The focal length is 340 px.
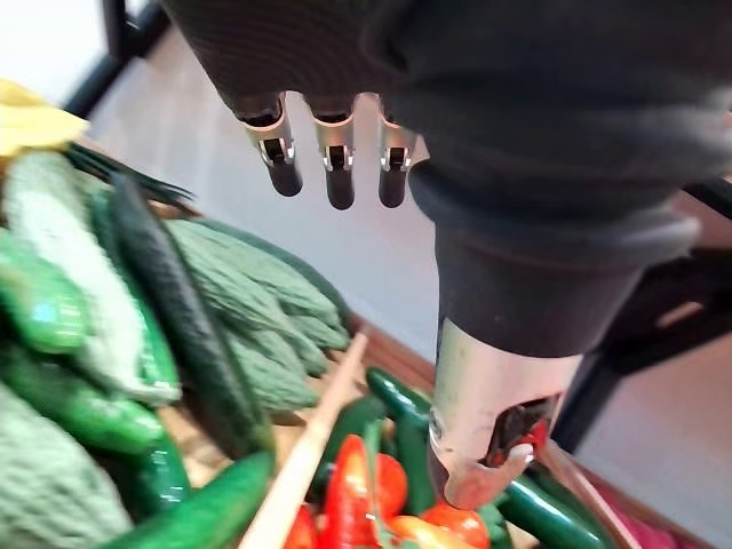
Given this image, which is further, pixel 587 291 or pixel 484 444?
pixel 484 444

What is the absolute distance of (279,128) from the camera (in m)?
0.132

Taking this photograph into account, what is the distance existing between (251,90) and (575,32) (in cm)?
7.0

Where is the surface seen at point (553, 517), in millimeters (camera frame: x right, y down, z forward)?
(166, 218, 324)

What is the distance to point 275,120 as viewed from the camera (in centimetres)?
12.6

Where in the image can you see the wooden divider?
(310,459)

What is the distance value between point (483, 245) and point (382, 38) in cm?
4.3

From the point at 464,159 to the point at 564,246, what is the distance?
25mm

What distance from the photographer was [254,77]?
7.8cm

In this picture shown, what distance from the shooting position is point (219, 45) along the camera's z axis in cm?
7.1

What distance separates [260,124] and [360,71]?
69 millimetres

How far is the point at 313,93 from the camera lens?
0.268 ft

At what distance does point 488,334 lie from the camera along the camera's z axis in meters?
0.099

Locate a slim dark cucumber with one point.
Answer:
(173, 310)

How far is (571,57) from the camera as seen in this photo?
45 millimetres

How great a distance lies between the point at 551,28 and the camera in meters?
0.044

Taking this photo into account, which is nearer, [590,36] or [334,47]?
[590,36]

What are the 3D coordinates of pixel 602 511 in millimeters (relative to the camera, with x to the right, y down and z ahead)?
(334, 334, 509)
